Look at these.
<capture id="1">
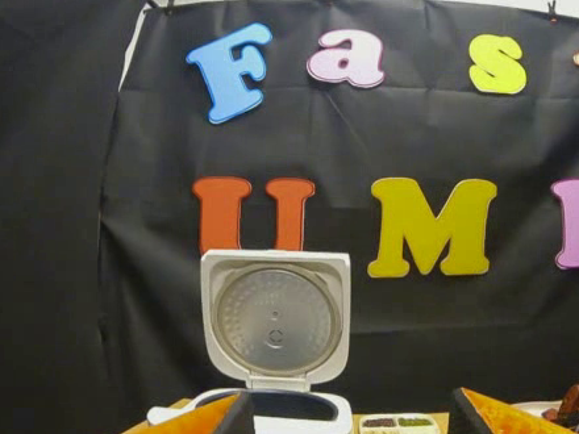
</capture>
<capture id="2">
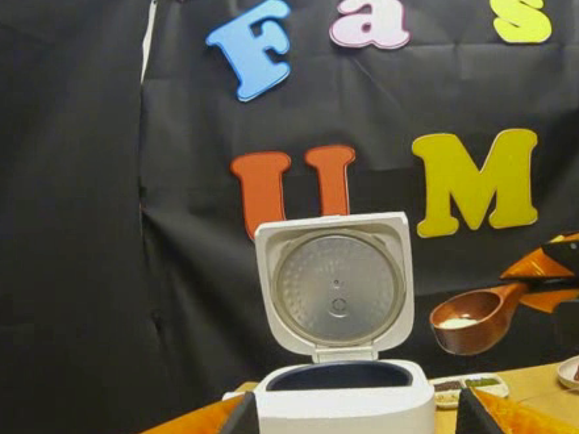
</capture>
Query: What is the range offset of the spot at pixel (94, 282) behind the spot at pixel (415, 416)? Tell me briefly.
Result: It's 58.6 cm farther away.
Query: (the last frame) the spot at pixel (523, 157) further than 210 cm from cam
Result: no
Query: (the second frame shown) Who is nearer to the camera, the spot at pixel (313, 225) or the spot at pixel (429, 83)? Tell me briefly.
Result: The spot at pixel (313, 225) is the nearer one.
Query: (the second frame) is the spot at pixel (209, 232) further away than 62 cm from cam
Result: yes
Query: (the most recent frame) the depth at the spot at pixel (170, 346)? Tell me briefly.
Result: Estimated at 107.4 cm.
